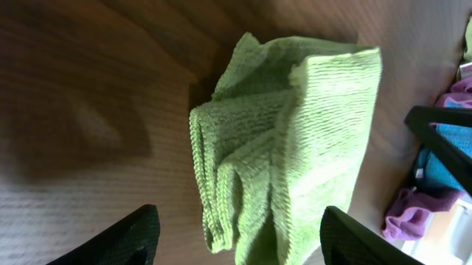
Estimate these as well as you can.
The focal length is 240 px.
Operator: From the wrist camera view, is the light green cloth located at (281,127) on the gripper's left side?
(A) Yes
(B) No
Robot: B
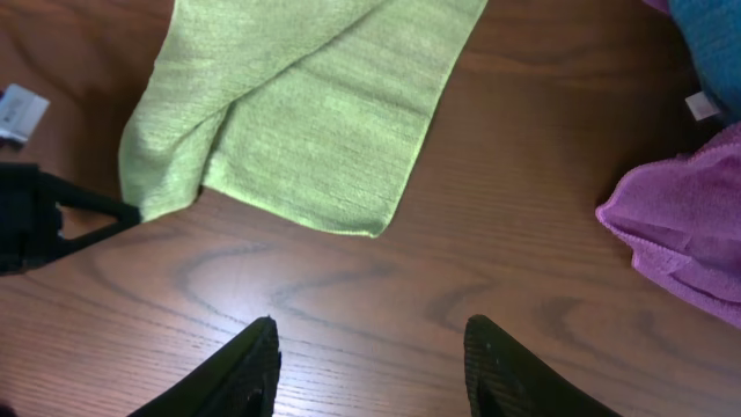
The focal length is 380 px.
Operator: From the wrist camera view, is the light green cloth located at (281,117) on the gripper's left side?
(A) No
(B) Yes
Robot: B
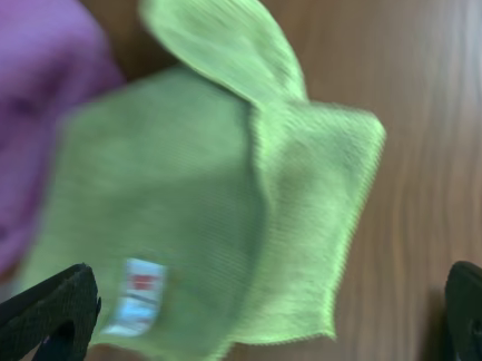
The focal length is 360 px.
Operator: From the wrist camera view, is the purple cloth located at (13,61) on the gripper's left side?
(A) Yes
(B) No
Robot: A
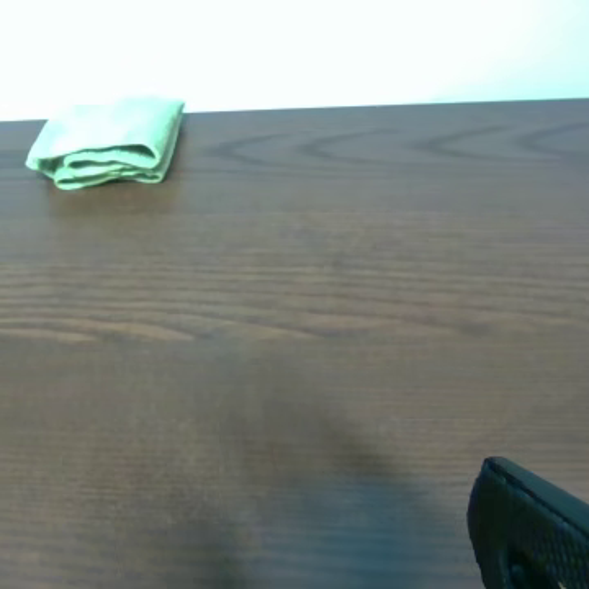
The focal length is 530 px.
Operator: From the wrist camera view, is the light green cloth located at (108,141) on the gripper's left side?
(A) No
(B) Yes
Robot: B
